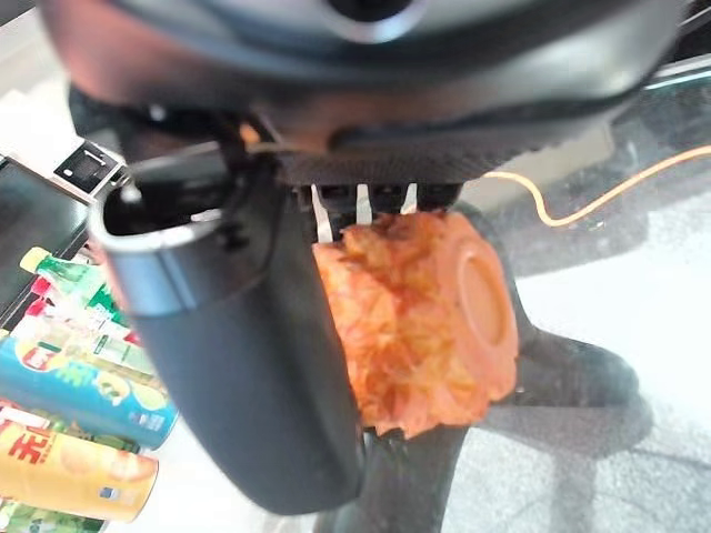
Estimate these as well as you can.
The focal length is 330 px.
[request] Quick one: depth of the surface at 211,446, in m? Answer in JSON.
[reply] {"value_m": 0.070}
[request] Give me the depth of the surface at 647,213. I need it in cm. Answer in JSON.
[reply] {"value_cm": 16.8}
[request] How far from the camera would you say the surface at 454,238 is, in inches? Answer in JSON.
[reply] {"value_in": 4.3}
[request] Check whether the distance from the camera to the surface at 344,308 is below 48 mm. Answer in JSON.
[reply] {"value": false}
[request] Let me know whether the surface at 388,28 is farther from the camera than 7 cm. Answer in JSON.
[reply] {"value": false}
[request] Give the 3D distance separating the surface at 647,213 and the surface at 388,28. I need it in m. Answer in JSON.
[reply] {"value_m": 0.192}
